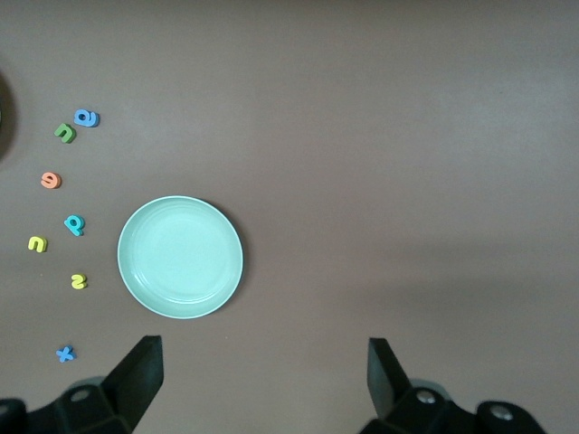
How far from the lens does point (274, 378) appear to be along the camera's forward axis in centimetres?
59.9

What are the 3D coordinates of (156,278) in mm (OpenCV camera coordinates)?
(-222, 98, 575)

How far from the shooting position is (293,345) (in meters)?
0.59

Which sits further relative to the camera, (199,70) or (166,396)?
(166,396)

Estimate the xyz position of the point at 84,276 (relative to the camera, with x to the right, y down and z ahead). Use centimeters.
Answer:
(-34.7, 9.7, 58.1)

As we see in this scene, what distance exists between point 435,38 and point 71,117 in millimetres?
576

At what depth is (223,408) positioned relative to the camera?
60.9cm

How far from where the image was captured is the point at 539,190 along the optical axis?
548 millimetres

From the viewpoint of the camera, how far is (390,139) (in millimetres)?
542

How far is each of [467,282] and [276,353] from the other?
1.110ft

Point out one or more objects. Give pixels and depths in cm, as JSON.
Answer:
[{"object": "green plate", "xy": [180, 257], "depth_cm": 57.0}]

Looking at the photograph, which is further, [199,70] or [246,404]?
[246,404]

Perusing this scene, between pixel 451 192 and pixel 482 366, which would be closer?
pixel 451 192

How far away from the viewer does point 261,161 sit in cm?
55.1

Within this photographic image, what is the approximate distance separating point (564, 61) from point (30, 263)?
0.91m

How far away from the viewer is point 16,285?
587 millimetres

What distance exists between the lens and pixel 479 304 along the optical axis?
22.59 inches

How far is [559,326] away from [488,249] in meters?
0.18
